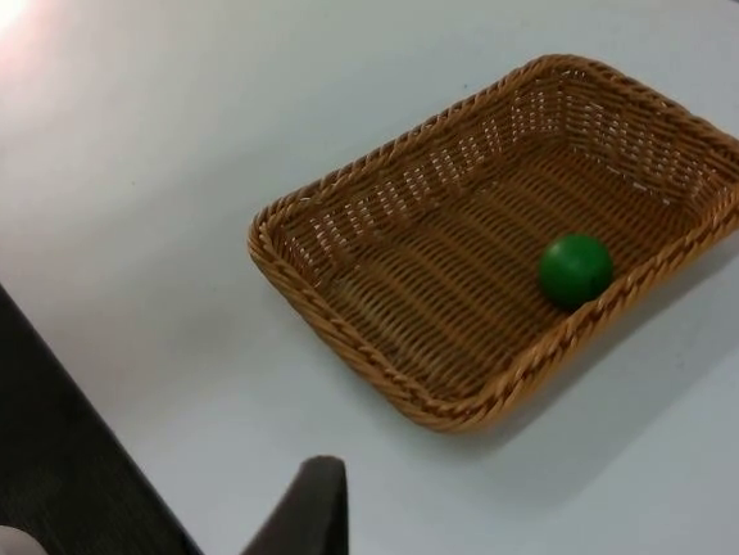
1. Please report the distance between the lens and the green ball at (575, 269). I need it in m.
0.462 metres
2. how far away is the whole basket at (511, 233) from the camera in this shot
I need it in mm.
538 millimetres
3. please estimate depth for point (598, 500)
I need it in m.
0.410 metres
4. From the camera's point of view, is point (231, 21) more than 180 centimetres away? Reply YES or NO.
NO
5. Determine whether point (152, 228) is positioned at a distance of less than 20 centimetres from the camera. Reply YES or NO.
NO
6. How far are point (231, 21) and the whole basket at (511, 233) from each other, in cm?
38.1 centimetres
